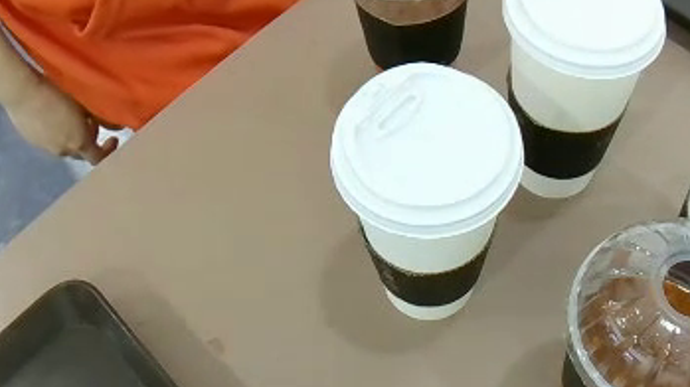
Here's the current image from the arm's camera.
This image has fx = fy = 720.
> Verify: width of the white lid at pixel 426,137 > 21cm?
no
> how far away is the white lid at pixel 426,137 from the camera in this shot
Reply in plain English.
Its depth is about 32.3cm.
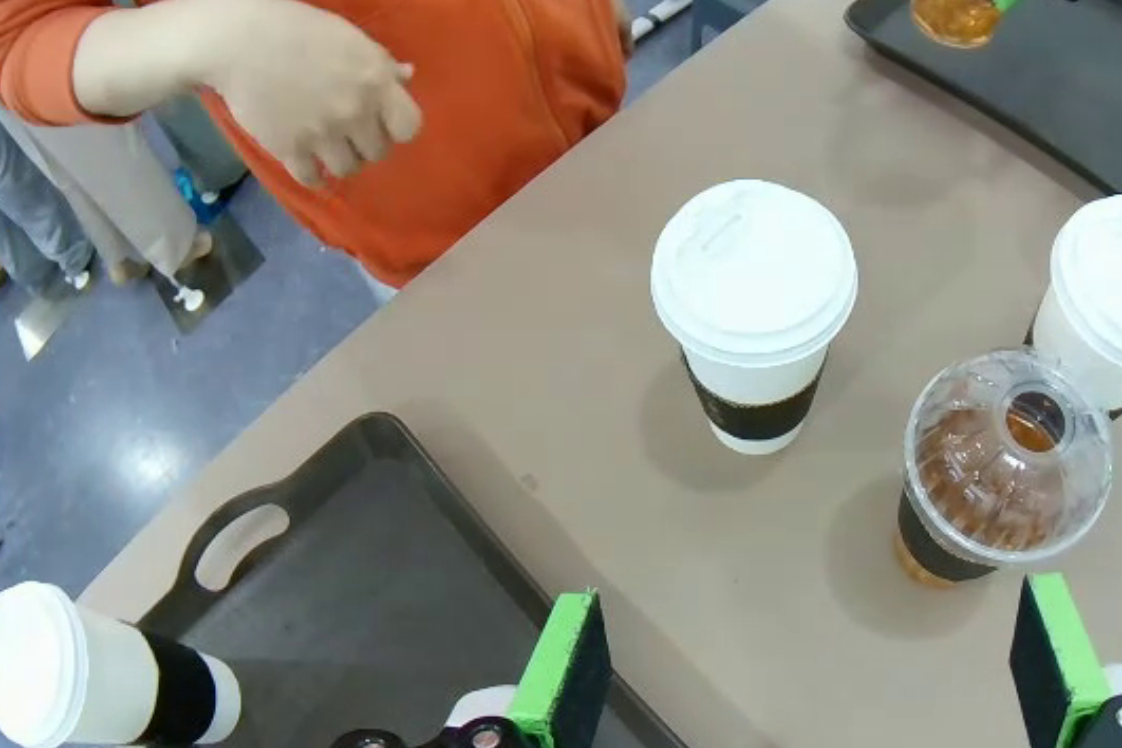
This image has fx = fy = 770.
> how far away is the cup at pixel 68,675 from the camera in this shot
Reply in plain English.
Its depth is about 28.5cm.
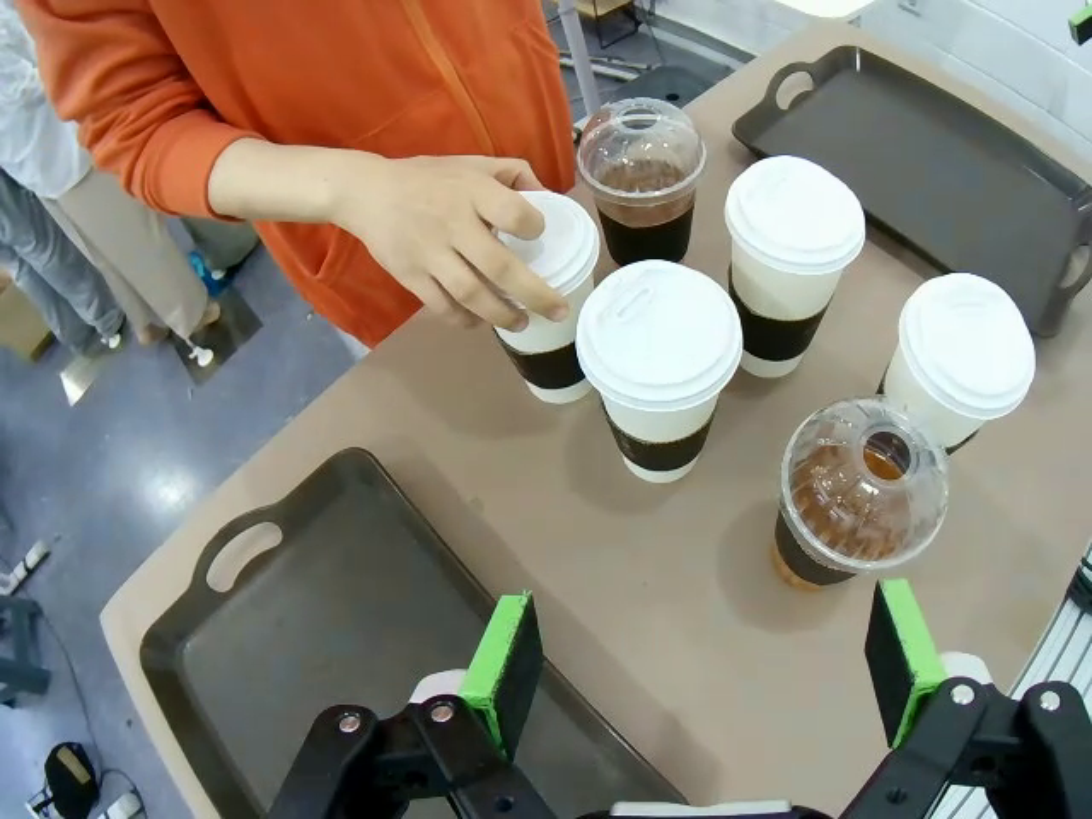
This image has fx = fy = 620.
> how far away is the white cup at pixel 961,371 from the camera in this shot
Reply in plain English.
Its depth is about 27.9cm.
